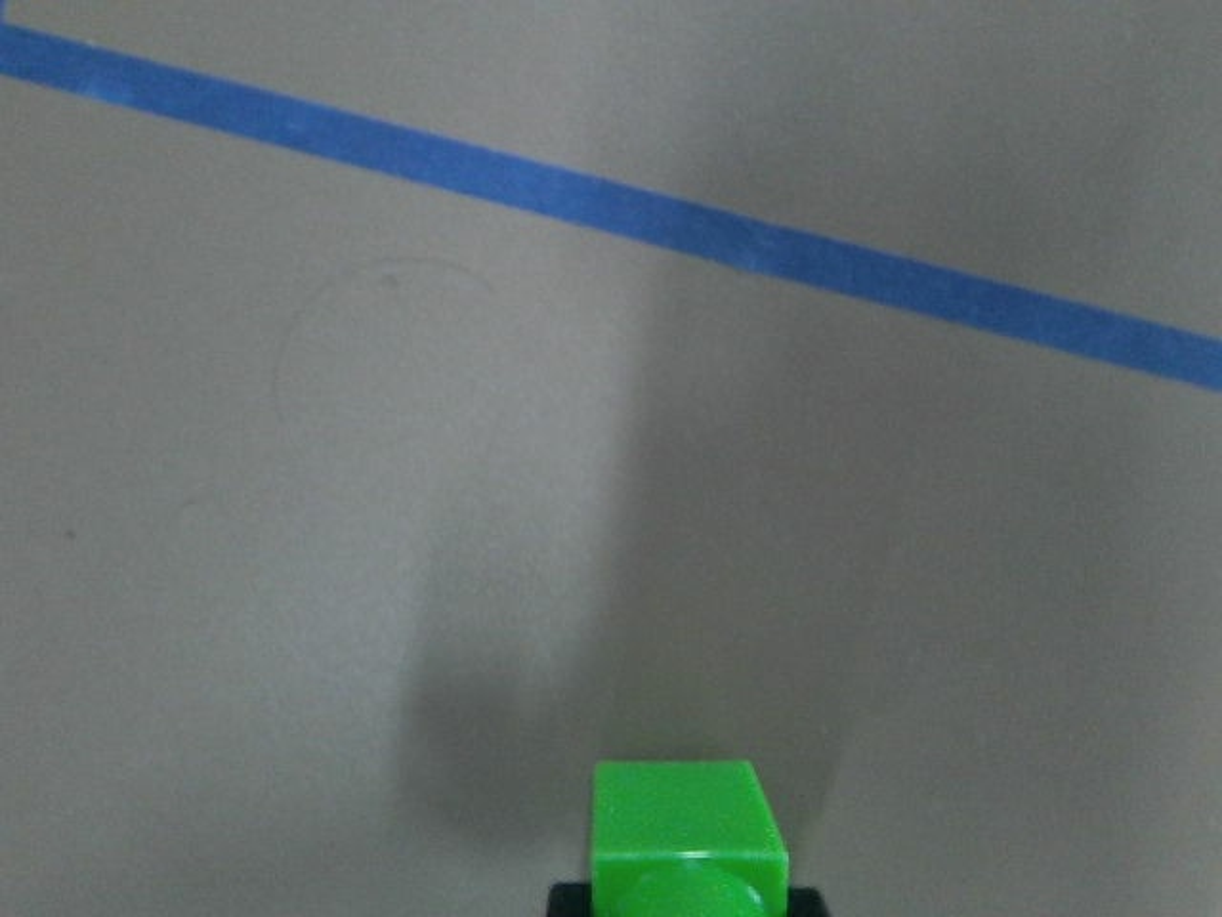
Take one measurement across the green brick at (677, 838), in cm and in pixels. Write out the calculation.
Actual size ≈ 3.1 cm
Edge pixels: (590, 838), (781, 838)
Size in pixels = 781 - 590 = 191 px
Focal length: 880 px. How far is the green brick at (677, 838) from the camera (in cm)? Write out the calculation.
Depth = focal length × actual size / size in pixels = 880 × 3.1 / 191 = 14.3 cm
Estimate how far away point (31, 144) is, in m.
0.174
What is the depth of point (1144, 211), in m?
0.176
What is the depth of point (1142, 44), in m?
0.176
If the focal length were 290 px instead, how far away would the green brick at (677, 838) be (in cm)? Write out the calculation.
Depth = focal length × actual size / size in pixels = 290 × 3.1 / 191 = 4.7 cm
